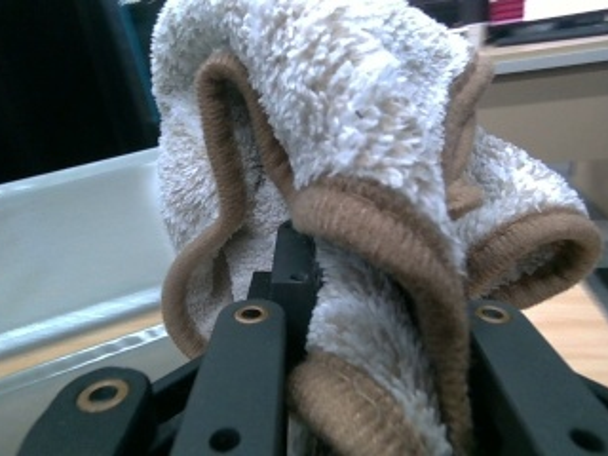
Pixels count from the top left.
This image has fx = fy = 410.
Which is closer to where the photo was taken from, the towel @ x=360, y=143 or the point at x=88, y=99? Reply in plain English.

It's the towel @ x=360, y=143.

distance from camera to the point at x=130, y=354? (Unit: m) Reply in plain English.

Somewhere near 0.440 m.

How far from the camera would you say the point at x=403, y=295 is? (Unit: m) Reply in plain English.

The depth is 0.071 m.

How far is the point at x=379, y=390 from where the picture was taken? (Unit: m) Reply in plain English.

Its depth is about 0.064 m.

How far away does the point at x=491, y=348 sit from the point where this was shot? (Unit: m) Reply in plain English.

Depth: 0.065 m.

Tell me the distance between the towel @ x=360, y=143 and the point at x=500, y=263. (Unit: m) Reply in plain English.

Around 0.043 m, point to point.

